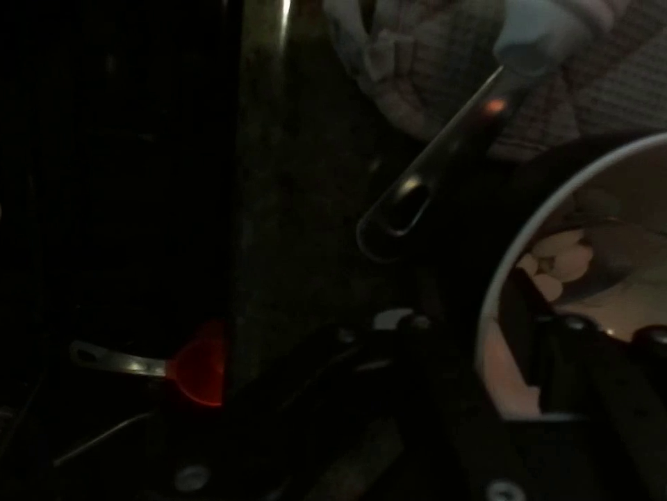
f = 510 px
<question>How far is point <478, 91> away from the red measuring cup at <201, 369>?</question>
<answer>10.5 in.</answer>
<question>Estimate the distance from the camera to the red measuring cup at <201, 369>.</question>
<answer>13.9 in.</answer>
<question>For this image, determine the depth of point <337, 277>.</question>
<answer>7.8 in.</answer>
<question>Estimate the camera's range to point <597, 108>.</question>
<answer>7.5 in.</answer>
<question>How far is point <500, 129> from me, looking through this camera?</question>
<answer>7.1 in.</answer>
<question>Tell me the distance from the viewpoint to point <478, 91>.</question>
<answer>6.7 in.</answer>
<question>Where along the depth axis is point <201, 383>, counting from the camera?</question>
<answer>14.0 in.</answer>
